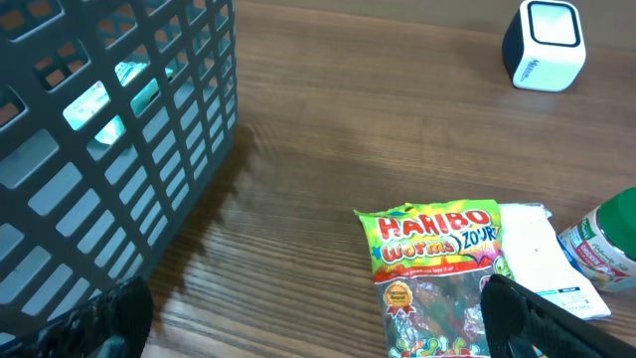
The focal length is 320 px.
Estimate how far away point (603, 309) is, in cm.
27.4
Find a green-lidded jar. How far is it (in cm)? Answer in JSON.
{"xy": [599, 239], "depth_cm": 27.6}
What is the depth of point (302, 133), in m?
0.422
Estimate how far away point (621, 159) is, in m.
0.418
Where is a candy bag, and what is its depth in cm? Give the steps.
Location: (433, 240)
Edge pixels: (376, 291), (509, 270)
Size in the image = √((509 - 376)² + (291 - 270)²) = 135 px
True size ≈ 11.5 cm
Depth = focal length × true size / size in the image = 320 × 11.5 / 135 = 27.3 cm
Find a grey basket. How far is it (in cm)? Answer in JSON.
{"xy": [97, 199], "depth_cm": 19.2}
